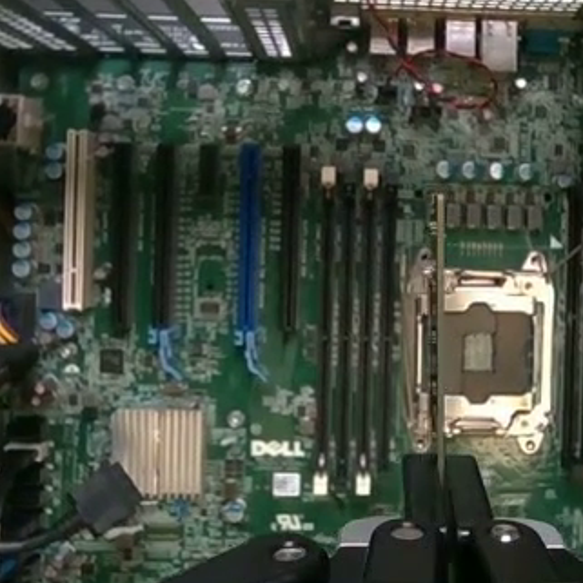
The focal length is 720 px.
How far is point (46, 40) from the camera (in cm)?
32.3
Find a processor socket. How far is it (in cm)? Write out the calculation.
Pixel: (494, 344)
Endpoints: (479, 271), (479, 434)
Size in pixels = 434 - 271 = 163 px
Physical size ≈ 8.2 cm
Depth = focal length · physical size / size in pixels = 720 · 8.2 / 163 = 36.2 cm
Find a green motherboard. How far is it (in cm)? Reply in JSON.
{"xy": [237, 349], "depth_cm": 35.6}
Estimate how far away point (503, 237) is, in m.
0.365
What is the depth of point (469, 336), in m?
0.361
